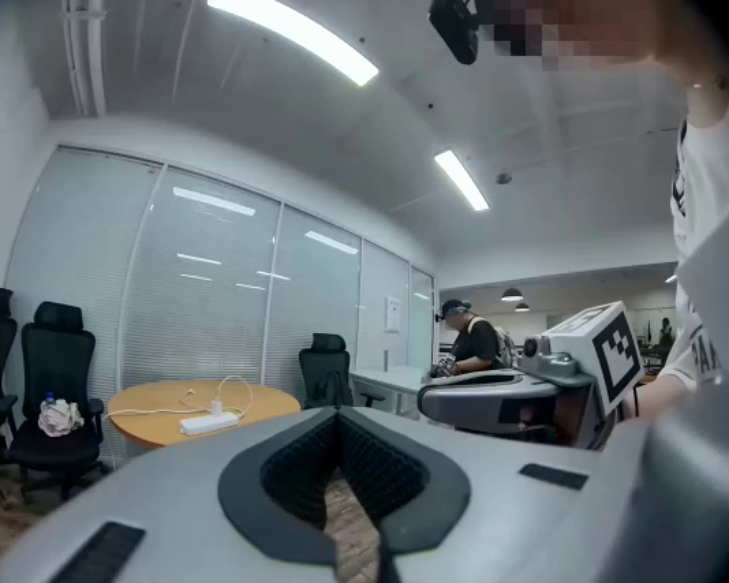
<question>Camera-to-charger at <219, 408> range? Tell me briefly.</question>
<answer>The charger at <219, 408> sits about 0.61 meters away.</answer>
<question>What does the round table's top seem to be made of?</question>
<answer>Light-coloured wood</answer>
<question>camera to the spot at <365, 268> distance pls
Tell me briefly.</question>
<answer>Its depth is about 2.53 meters.</answer>
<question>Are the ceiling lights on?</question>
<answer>Yes, they're lit.</answer>
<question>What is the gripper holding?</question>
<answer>The gripper isn't holding anything.</answer>
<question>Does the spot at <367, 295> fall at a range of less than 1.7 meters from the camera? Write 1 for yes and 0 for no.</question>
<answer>0</answer>
